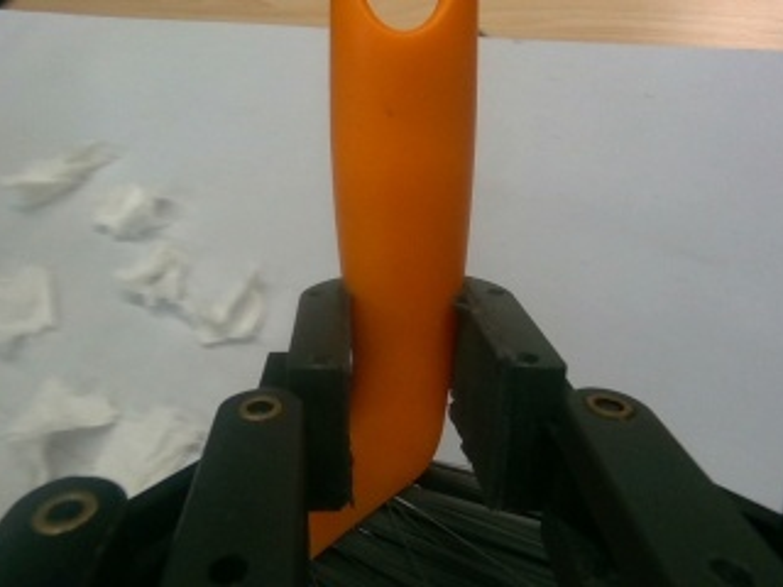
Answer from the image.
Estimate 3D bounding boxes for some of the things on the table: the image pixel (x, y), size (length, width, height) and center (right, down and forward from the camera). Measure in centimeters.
- crumpled white paper: [57, 407], [4.2, 3.2, 2.5], [-13.6, 5.5, 21.6] cm

